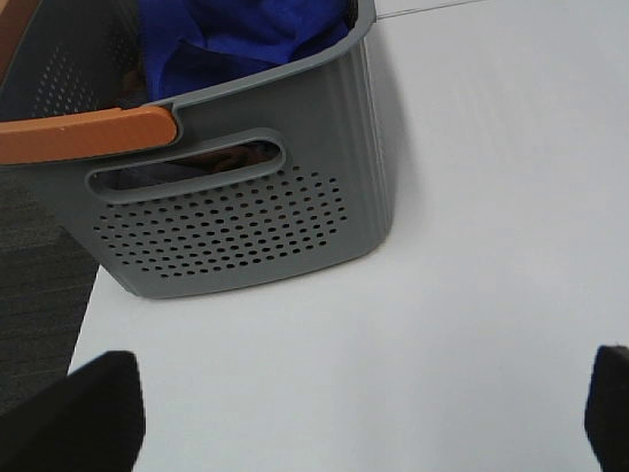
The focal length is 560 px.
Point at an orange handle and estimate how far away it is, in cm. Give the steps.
Pixel: (82, 132)
Edges: (85, 113), (90, 157)
Size in the image = sqrt((90 - 85)^2 + (157 - 113)^2) = 44 px
Actual size ≈ 2.5 cm
Depth = focal length * actual size / size in the image = 560 * 2.5 / 44 = 31.8 cm
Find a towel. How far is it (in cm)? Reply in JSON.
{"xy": [228, 30], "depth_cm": 57.4}
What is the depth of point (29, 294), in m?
1.463
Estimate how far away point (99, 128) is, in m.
0.306
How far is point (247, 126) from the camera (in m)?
0.327
